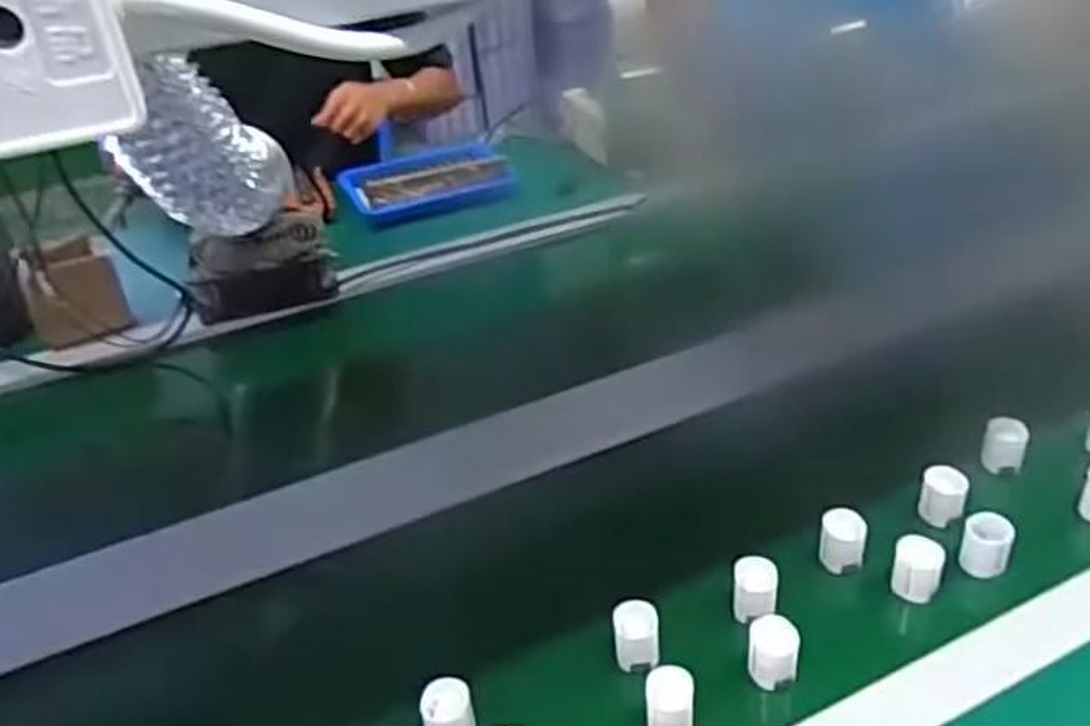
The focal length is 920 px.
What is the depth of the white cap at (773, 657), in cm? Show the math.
Edges: (773, 614), (773, 692)
Real size ≈ 5.0 cm
Size in pixels = 692 − 614 = 78 px
Distance = focal length × real size / size in pixels = 920 × 5.0 / 78 = 59.0 cm
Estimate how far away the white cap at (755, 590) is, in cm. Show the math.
Edges: (747, 555), (747, 624)
Real size ≈ 4.7 cm
Size in pixels = 624 − 555 = 69 px
Distance = focal length × real size / size in pixels = 920 × 4.7 / 69 = 62.7 cm
